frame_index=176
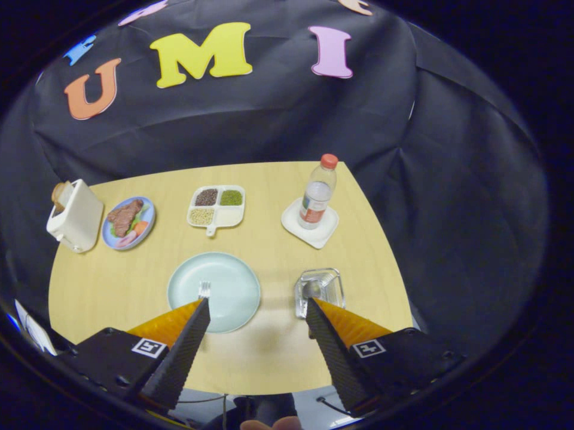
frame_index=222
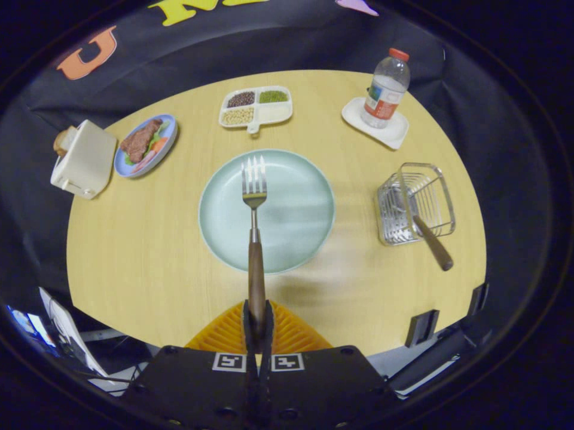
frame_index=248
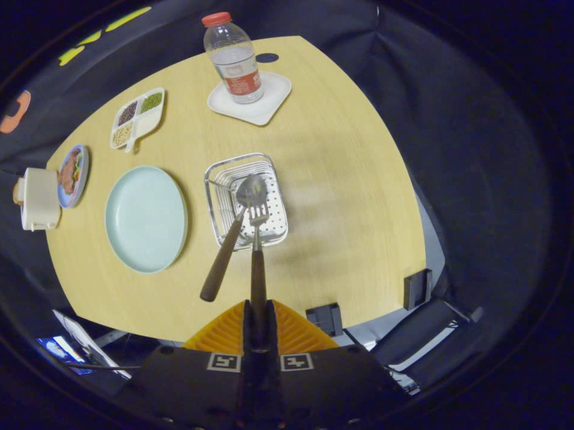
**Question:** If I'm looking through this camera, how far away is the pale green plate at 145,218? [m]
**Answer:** 0.268

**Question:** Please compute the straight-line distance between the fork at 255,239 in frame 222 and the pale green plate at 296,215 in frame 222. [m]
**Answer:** 0.134

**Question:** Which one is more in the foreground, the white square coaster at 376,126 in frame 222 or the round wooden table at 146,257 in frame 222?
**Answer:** round wooden table

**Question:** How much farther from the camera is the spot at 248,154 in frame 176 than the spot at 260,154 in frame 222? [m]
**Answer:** 0.448

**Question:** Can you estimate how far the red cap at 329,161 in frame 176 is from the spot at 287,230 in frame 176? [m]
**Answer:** 0.231

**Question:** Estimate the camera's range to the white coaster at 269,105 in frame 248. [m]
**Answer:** 0.278

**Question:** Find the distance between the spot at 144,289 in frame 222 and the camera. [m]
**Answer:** 0.250

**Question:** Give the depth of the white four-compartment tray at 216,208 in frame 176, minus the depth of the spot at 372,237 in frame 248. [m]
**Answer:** 0.209

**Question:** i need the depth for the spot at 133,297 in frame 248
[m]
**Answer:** 0.267

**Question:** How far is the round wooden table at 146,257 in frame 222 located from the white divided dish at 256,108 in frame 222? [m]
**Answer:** 0.399

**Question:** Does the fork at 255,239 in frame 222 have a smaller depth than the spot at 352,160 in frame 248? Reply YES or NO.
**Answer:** YES

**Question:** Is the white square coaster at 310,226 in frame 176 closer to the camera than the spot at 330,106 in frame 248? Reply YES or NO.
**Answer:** NO

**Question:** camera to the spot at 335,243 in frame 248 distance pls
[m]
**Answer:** 0.275

